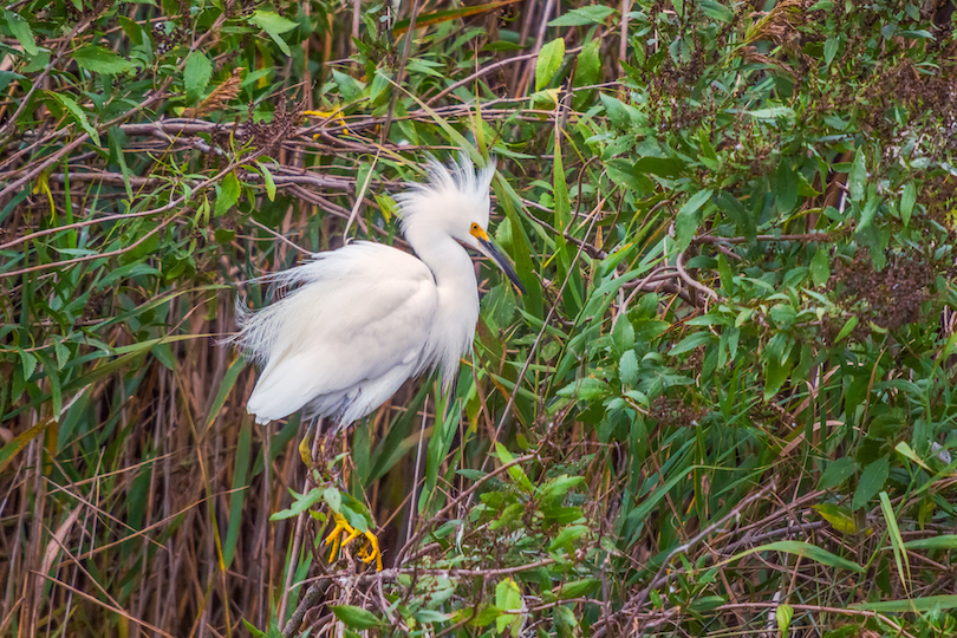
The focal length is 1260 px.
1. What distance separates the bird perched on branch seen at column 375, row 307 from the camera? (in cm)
~129.1cm
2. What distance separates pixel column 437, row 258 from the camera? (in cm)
~132.4cm
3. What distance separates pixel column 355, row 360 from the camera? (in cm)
~130.4cm
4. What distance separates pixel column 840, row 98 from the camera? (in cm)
~94.7cm
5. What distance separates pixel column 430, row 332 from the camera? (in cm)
~133.0cm
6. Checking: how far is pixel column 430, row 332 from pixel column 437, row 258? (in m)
~0.079m
